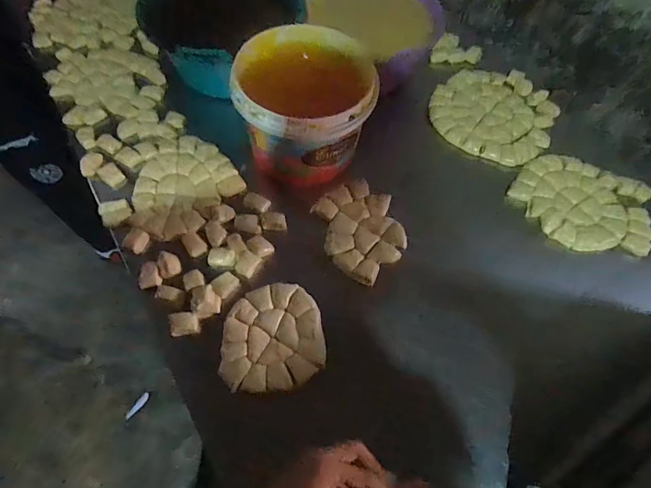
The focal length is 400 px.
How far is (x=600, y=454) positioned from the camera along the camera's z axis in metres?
0.408

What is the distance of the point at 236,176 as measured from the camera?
27.74 inches

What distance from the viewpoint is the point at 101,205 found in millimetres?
664

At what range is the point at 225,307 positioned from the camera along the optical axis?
60.2cm

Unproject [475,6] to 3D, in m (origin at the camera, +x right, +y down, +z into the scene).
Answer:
(0.437, -0.695, 1.159)

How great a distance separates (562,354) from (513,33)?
95.6 centimetres

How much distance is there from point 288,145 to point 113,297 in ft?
4.333

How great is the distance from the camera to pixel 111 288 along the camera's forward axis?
5.256 feet

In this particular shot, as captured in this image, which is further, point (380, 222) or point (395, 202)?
point (395, 202)

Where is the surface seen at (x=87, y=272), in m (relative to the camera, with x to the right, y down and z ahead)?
(-0.965, 0.117, 1.611)

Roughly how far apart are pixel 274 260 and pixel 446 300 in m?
0.324

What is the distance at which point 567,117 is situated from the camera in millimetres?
1123

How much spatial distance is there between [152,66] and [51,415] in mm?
1285

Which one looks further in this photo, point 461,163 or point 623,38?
point 623,38

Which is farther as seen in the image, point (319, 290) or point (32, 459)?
point (32, 459)

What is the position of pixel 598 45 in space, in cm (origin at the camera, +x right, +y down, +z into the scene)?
(68.9, -50.2, 100.1)

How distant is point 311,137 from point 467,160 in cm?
33.7

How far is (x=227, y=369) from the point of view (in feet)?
1.785

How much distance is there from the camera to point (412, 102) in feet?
2.618

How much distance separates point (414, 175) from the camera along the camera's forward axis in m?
0.776

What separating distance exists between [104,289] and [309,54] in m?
1.362

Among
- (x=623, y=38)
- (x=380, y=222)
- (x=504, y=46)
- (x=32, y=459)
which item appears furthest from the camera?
(x=32, y=459)

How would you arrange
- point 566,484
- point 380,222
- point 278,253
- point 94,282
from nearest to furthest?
point 566,484 < point 380,222 < point 278,253 < point 94,282
